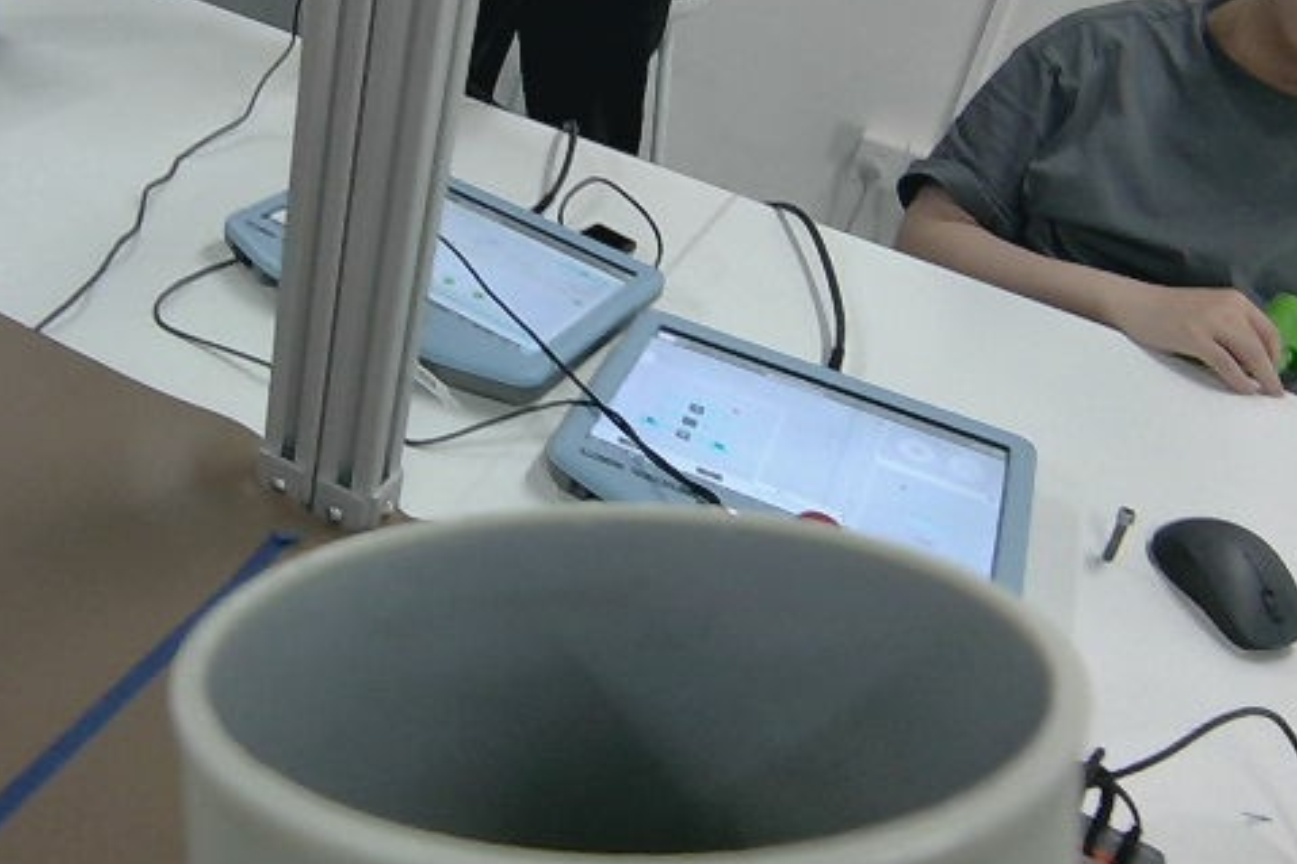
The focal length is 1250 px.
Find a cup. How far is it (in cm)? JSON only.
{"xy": [556, 710], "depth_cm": 16.5}
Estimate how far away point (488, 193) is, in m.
1.078
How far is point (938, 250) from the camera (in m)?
1.266
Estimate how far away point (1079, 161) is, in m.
1.232
